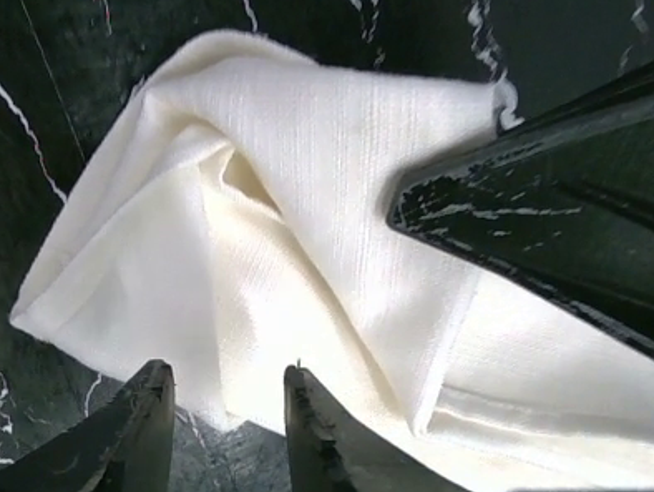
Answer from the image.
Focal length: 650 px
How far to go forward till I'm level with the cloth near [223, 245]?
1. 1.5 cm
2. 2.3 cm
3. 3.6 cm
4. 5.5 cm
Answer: 3. 3.6 cm
